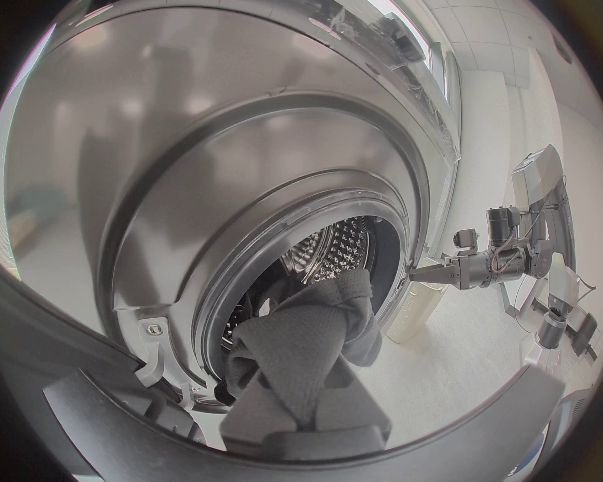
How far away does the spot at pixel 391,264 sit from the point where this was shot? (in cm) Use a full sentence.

The z-distance from the camera to the spot at pixel 391,264 is 25.6 centimeters.

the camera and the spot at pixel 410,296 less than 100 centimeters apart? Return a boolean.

true

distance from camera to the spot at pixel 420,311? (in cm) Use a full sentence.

The camera is separated from the spot at pixel 420,311 by 54.9 centimeters.

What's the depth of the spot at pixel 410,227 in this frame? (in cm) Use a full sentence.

Measured from the camera, the spot at pixel 410,227 is 22.5 centimeters away.

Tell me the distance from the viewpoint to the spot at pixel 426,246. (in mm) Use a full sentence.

The camera sees the spot at pixel 426,246 at a depth of 298 millimeters.

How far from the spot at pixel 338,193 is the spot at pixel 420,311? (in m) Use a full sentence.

The straight-line distance between the spot at pixel 420,311 and the spot at pixel 338,193 is 0.714 meters.

